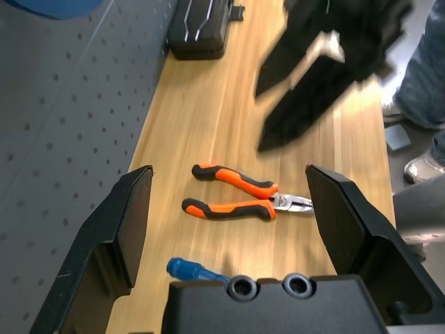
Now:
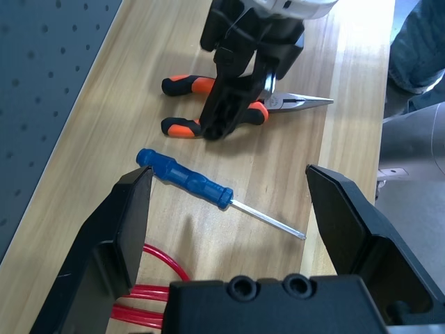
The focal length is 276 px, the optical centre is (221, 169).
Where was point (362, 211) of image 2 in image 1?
on the gripper
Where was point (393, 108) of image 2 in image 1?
[419, 147]
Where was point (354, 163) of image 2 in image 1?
hidden
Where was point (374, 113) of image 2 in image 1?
[382, 191]
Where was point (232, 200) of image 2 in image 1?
hidden
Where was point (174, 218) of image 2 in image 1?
hidden
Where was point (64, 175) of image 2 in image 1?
hidden
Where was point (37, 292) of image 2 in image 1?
out of view
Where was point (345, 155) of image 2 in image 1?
hidden
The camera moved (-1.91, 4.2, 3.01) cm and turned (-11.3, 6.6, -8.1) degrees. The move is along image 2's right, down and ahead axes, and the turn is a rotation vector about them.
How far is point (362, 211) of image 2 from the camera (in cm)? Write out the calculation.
Same point in image 1: it moves with the camera, so can't triangulate
Estimated depth: about 9.0 cm
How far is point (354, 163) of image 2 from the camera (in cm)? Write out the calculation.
Same point in image 1: hidden, so can't triangulate
Estimated depth: about 25.5 cm
